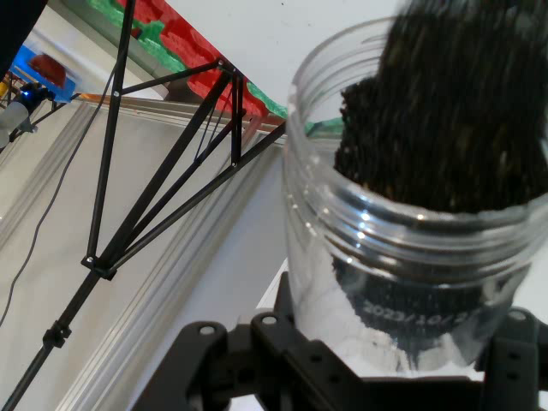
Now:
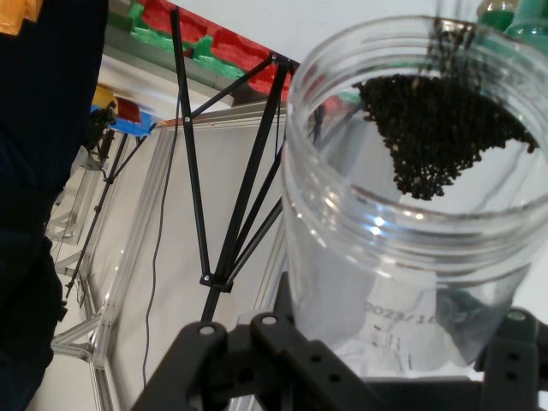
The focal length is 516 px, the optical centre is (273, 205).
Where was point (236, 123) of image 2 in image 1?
[162, 118]
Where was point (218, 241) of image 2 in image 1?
[113, 225]
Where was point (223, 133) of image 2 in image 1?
[147, 124]
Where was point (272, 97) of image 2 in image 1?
[207, 102]
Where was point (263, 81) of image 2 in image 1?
[202, 84]
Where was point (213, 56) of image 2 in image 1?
[160, 44]
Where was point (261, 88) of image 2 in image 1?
[198, 90]
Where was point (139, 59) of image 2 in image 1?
[82, 22]
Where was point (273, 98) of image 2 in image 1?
[208, 104]
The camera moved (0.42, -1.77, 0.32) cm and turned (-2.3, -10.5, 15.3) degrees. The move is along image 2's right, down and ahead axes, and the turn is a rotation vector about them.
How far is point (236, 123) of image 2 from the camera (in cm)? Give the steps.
In image 1: (162, 118)
Lens distortion: small
Corrected for the turn = (162, 118) rotated by (2.3, 10.5, -15.3) degrees = (236, 119)
Disparity in y = 119 - 123 = -4 px, too small to triangulate
Depth: about 171.1 cm
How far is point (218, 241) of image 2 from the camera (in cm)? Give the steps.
In image 1: (113, 225)
Lens distortion: small
Corrected for the turn = (113, 225) rotated by (2.3, 10.5, -15.3) degrees = (219, 232)
Disparity in y = 232 - 241 = -9 px, too small to triangulate
Depth: about 159.1 cm
